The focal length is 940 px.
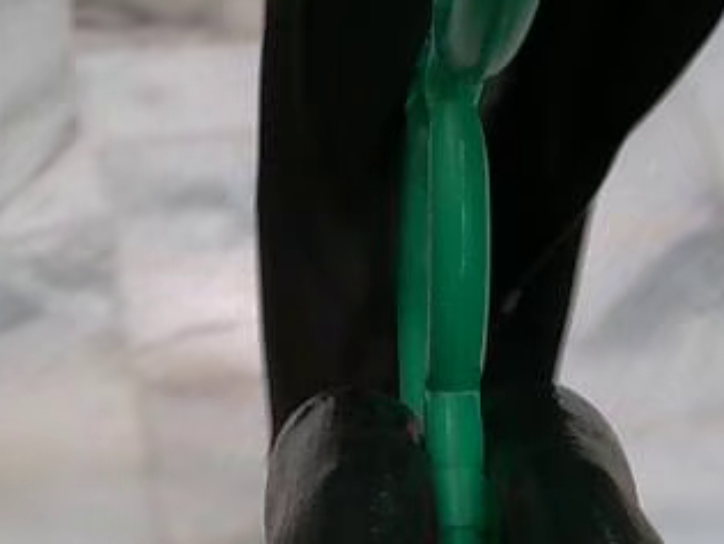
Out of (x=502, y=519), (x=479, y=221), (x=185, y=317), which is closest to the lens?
(x=502, y=519)

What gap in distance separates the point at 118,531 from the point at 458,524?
2.530 feet

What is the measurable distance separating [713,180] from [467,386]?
88.7cm

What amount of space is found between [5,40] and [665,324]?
72.6cm

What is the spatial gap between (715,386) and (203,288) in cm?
47.4

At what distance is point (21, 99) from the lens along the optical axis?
3.160ft

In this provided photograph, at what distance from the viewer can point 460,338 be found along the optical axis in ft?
0.284

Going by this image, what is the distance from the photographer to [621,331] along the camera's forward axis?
839 mm

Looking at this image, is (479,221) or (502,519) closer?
(502,519)

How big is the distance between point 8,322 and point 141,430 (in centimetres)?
17.0

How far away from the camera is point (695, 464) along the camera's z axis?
2.565 ft

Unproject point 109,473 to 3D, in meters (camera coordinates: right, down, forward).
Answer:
(-0.222, 0.179, 0.805)

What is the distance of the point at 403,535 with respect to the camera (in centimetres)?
6.5

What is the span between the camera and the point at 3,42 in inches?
39.12

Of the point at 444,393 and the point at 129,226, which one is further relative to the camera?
the point at 129,226

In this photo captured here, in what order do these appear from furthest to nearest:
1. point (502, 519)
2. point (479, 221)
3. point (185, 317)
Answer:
point (185, 317) > point (479, 221) > point (502, 519)

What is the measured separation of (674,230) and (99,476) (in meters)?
0.576

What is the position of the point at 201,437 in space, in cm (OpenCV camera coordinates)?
(-14.2, 14.8, 81.3)

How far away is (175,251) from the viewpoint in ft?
2.907

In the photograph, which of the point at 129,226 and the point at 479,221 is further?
the point at 129,226

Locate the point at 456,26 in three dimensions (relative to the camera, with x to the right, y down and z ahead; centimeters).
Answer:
(0.9, -2.2, 8.7)

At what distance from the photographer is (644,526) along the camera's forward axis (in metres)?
0.067

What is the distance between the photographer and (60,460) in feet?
2.666
